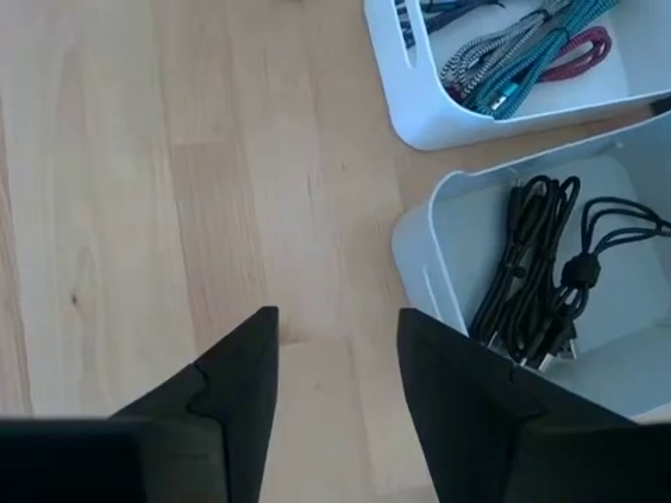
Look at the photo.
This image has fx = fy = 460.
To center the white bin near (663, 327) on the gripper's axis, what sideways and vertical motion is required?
The in-plane displacement from the gripper axis to the white bin near (663, 327) amounts to 22.6 cm to the right and 9.4 cm down.
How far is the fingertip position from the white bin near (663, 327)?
The straight-line distance between the gripper tips and the white bin near (663, 327) is 29.3 cm.
